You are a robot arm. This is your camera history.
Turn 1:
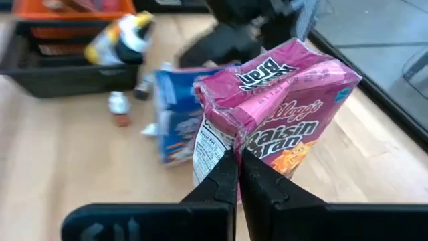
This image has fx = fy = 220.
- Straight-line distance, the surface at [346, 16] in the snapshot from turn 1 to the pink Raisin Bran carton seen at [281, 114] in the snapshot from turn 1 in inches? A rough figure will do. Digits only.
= 133
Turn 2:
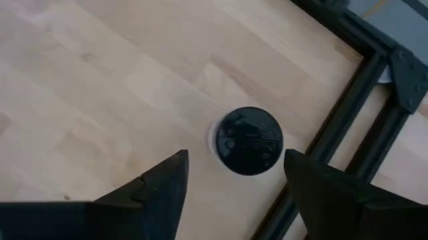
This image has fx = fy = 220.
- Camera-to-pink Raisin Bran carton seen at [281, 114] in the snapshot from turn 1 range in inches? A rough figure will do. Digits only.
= 4
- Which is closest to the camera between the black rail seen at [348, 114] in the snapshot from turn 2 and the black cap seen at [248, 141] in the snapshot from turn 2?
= black cap
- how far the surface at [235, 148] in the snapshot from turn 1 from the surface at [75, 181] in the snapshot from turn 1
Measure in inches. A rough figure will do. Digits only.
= 8
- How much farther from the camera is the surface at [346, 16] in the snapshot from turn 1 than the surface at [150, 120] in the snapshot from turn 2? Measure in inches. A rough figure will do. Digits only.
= 98
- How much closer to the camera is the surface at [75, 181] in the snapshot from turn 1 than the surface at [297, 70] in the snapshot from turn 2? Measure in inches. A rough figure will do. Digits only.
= 2
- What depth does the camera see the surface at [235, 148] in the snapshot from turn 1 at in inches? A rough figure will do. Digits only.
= 4
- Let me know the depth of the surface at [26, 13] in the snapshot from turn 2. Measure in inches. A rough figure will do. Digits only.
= 9
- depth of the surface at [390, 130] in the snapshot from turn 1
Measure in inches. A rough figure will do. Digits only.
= 14
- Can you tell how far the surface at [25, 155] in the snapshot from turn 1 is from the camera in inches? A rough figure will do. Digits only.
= 9
